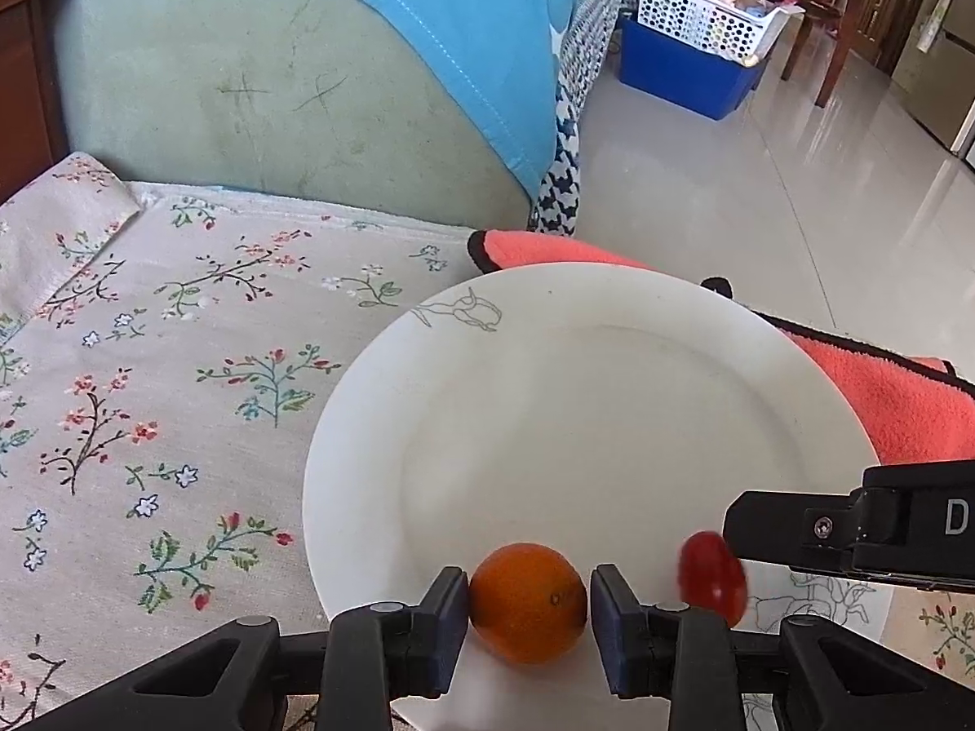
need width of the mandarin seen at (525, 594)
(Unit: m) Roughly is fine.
Measured across, the mandarin seen at (525, 594) comes to 0.03 m.
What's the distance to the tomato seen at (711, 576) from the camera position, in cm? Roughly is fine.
Seen from the camera, the tomato seen at (711, 576) lies at a depth of 17 cm.
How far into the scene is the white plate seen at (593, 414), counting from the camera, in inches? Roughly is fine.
The range from the camera to the white plate seen at (593, 414) is 9 in.
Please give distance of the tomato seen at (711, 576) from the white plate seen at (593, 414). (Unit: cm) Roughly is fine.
The actual distance between the tomato seen at (711, 576) and the white plate seen at (593, 414) is close to 8 cm.
